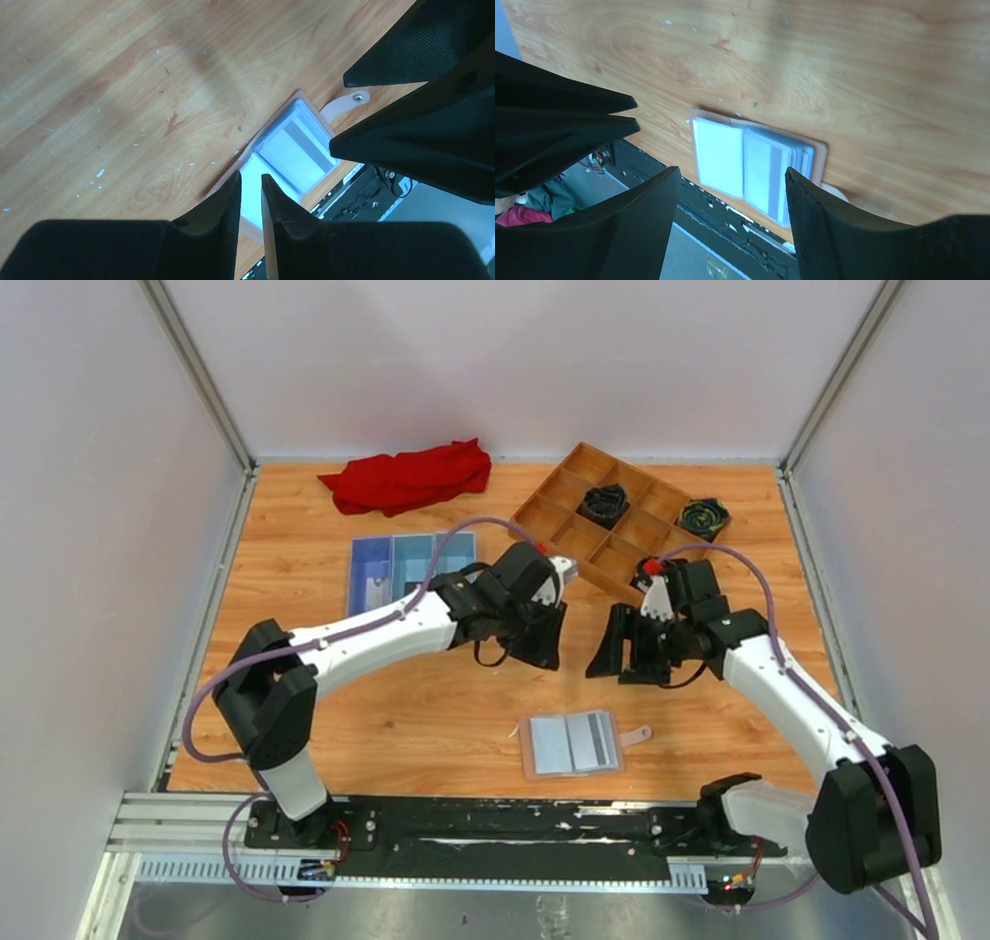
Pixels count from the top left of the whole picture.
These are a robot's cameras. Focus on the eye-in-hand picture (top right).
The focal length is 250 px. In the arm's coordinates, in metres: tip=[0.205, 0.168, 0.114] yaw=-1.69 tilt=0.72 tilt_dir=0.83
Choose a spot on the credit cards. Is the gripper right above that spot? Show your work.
Credit cards: at (775, 169)
Going straight down, the gripper lands at: (800, 119)
Error right in the picture ≈ -0.013 m
Error up in the picture ≈ -0.050 m
Picture right, in the arm's axes = (cos(yaw), sin(yaw)) = (cos(-1.69), sin(-1.69)) = (-0.119, -0.993)
Picture up, in the arm's axes = (-sin(yaw), cos(yaw)) = (0.993, -0.119)
Move = error right × picture right + error up × picture up = -0.013 × (-0.119, -0.993) + (-0.050) × (0.993, -0.119) = (-0.048, 0.019) m
Target = tip + move = (0.205, 0.168) + (-0.048, 0.019) = (0.157, 0.187) m
Length of the move = √((-0.048)² + 0.019²) = 0.052 m
Lined up (within 0.02 m)? 0.052 ≥ 0.02, so no
